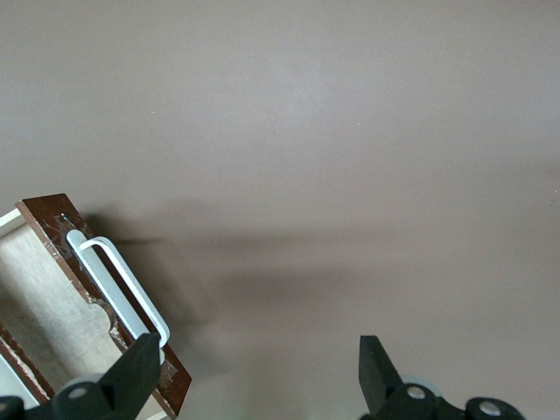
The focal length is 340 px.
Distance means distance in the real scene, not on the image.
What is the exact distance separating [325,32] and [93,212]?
0.49 meters

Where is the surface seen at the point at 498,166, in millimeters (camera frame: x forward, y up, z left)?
(565, 81, -362)

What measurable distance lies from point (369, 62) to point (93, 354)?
0.60 metres

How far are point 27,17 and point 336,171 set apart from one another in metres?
0.54

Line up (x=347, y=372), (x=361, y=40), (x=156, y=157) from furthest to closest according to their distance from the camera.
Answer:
(x=347, y=372)
(x=156, y=157)
(x=361, y=40)

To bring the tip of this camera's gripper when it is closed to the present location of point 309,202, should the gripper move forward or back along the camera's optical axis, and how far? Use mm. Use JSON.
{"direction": "forward", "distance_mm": 418}

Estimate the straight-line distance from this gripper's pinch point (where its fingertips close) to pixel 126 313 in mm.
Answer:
334

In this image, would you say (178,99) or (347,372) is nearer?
(178,99)

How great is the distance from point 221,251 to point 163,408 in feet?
0.83

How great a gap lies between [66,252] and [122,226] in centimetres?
19.4

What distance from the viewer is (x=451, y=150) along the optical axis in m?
0.56

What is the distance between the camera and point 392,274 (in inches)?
23.89

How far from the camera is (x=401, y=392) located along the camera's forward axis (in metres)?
0.11

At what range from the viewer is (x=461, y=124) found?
1.809ft

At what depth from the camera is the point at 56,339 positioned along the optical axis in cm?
47.5

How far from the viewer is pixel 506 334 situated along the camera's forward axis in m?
0.63

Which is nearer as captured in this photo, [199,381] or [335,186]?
[335,186]

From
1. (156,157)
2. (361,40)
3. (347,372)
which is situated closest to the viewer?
(361,40)

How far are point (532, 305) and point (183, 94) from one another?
719 mm

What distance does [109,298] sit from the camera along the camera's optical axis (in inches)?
16.78

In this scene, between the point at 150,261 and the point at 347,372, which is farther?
the point at 347,372

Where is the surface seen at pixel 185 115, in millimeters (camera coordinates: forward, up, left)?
(553, 162, 158)

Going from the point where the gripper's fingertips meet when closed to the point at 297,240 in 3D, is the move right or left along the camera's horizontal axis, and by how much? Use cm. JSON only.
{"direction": "right", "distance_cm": 3.9}

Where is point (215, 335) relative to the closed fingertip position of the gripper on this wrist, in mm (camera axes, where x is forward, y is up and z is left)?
(473, -175, 113)

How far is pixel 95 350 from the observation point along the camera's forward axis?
478 mm

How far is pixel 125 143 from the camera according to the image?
0.56 metres

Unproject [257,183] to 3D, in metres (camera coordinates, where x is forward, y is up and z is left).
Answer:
(0.575, 0.053, 0.042)
